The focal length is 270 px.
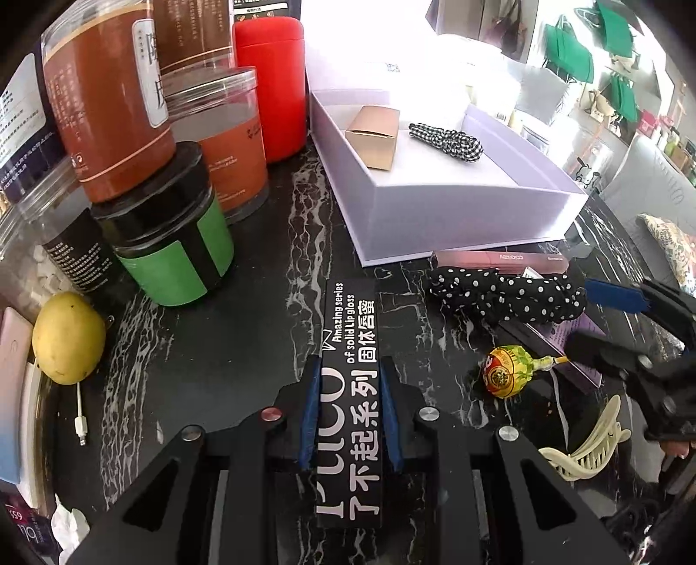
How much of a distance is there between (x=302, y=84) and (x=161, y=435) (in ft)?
0.978

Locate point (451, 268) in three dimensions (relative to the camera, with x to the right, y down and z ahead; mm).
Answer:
(62, -15, 148)

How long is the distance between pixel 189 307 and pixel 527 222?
0.822 ft

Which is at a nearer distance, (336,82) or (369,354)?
(369,354)

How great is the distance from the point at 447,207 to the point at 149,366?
198 mm

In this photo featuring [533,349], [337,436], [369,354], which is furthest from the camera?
[533,349]

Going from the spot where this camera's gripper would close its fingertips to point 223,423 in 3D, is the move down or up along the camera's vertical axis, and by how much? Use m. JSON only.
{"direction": "down", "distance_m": 0.029}

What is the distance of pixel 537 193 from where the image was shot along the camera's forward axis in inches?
5.69

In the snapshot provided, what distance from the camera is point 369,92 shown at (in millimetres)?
250

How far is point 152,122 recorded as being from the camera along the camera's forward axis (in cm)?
7.8

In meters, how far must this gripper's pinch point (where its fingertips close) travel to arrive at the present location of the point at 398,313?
0.043

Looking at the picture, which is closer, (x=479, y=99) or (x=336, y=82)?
(x=336, y=82)

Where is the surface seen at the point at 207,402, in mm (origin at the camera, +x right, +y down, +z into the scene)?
(-71, 55, 115)

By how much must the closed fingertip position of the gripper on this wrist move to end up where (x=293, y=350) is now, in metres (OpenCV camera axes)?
(-0.027, -0.006, 0.004)

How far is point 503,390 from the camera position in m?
0.109

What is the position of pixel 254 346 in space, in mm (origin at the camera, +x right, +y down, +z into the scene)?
(-49, 28, 134)

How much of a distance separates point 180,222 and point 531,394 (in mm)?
211

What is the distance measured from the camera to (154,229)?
9.8 centimetres

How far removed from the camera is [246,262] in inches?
6.54

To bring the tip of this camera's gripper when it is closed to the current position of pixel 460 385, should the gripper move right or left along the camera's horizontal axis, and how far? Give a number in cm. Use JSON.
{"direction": "right", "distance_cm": 6.0}

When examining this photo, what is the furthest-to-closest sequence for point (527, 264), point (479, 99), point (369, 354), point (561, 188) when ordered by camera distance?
point (479, 99), point (561, 188), point (527, 264), point (369, 354)

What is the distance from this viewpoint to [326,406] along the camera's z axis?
0.331 feet

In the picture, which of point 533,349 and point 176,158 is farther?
point 533,349

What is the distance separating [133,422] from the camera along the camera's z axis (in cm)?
10.1

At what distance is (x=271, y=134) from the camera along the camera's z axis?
207 mm

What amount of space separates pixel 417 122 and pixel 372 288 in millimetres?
288

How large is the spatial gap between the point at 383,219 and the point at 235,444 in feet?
0.408
